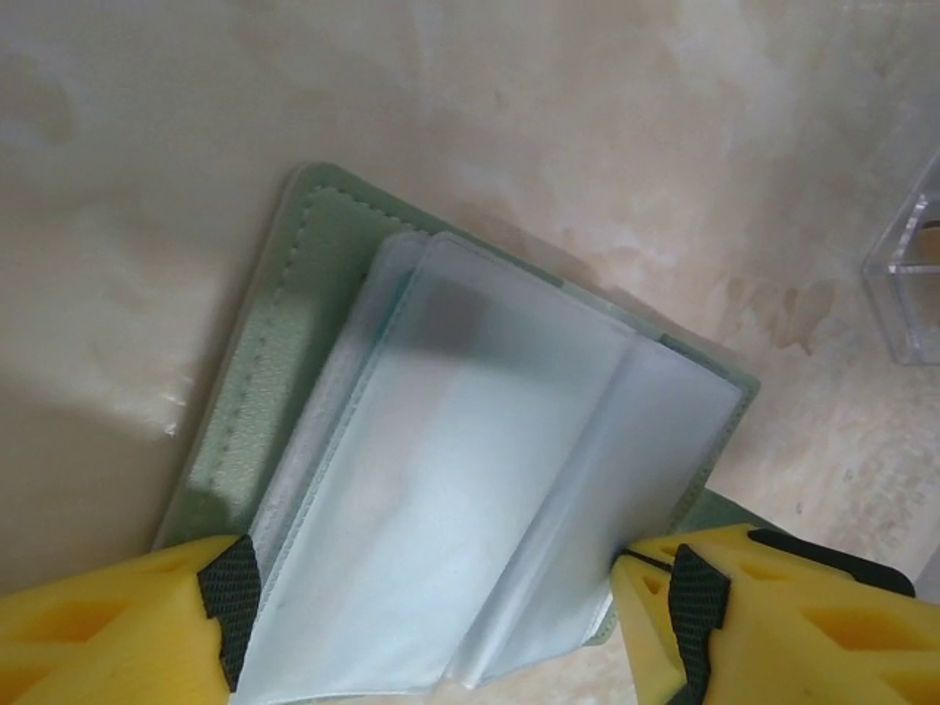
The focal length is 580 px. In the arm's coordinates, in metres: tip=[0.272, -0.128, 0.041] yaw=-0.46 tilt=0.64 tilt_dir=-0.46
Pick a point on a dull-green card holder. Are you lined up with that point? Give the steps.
Dull-green card holder: pixel (334, 219)
Where the gripper would land if it went straight down: (406, 506)
Gap right in the image ≈ -0.006 m
Gap up in the image ≈ 0.052 m
Image right, in the arm's axes = (cos(yaw), sin(yaw)) = (cos(-0.46), sin(-0.46)) = (0.896, -0.444)
Image up, in the arm's axes = (-sin(yaw), cos(yaw)) = (0.444, 0.896)
Move = gap right × image right + gap up × image up = -0.006 × (0.896, -0.444) + 0.052 × (0.444, 0.896) = (0.018, 0.049) m
Target = tip + move = (0.272, -0.128) + (0.018, 0.049) = (0.290, -0.079) m
Distance to move = √(0.018² + 0.049²) = 0.052 m
Lined up (within 0.02 m)? 0.052 ≥ 0.02, so no
